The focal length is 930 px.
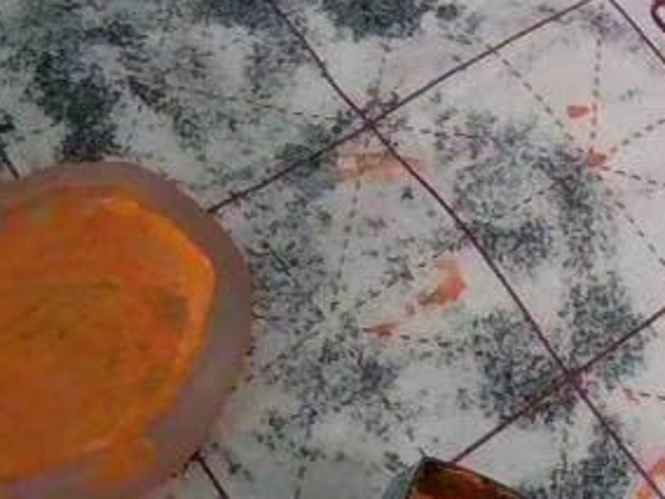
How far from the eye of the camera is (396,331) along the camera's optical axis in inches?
10.04

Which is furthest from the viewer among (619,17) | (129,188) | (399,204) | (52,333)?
(619,17)

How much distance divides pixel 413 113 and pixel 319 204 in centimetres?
4.4

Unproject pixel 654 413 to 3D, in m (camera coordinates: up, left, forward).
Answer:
(-0.047, -0.091, 0.254)

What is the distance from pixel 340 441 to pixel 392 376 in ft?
0.076

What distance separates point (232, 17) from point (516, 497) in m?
0.184

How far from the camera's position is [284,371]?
24.9cm

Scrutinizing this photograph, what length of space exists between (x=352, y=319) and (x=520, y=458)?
0.196 feet

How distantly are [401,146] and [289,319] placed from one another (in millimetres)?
67

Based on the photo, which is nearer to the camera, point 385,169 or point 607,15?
point 385,169

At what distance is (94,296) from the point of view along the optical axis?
24.0 centimetres

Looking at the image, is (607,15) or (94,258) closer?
(94,258)

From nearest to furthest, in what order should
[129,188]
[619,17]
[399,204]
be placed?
[129,188]
[399,204]
[619,17]

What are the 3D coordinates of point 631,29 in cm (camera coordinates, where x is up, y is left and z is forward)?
(7.4, -10.1, 31.1)

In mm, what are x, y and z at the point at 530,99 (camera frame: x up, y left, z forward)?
(48, -64, 295)

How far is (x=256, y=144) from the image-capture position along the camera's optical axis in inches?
11.17

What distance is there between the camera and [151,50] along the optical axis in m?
0.296

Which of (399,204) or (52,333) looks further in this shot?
(399,204)

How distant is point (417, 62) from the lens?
30.2 centimetres

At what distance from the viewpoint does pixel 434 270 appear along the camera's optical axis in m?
0.265

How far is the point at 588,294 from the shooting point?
26.8 cm

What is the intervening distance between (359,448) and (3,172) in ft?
0.424

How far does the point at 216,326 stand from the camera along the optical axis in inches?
9.37
